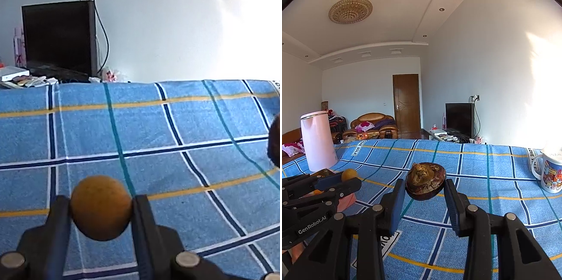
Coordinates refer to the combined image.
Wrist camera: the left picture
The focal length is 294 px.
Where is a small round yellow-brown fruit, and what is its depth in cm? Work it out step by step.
Location: (102, 208)
Edge pixels: (101, 175), (101, 241)
Apparent size = 241 - 175 = 66 px
Physical size ≈ 2.7 cm
Distance from the camera = focal length · physical size / apparent size = 294 · 2.7 / 66 = 12.0 cm
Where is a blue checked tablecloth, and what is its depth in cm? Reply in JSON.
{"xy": [204, 138], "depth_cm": 36.8}
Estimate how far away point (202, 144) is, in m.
0.362
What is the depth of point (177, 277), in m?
0.074
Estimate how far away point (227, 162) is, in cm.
32.6
